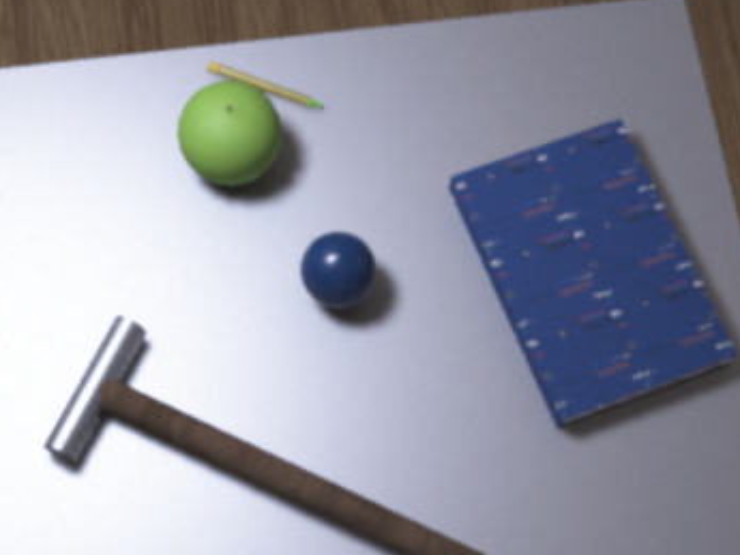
**At what distance from the camera does the hammer seen at (239, 457) appear (meters)? A rough figure will do. Tell me briefly.**
1.3 m.

**what is distance of the surface at (374, 504) to the camera
I need it in meters. A rough figure will do. Tell me briefly.**
It's roughly 1.3 m from the lens.

**What's the range from the camera to the ball seen at (337, 268) (meters)? A rough figure will do. Tell me briefly.**
Approximately 1.3 m.

**Camera distance of the surface at (511, 168) (meters)? A rough figure will do. Tell me briefly.**
It's 1.4 m away.

**How far is the pen seen at (262, 84) from where the picture was taken (meters)? A rough figure will do. Tell me briefly.**
I'd say 1.4 m.

**Depth to the surface at (256, 457), please. I need it in meters. A rough figure will do. Tell me briefly.**
Depth: 1.3 m.

**Depth of the surface at (567, 245) from the viewer (meters)? A rough figure will do. Tell me briefly.**
It's about 1.4 m away.

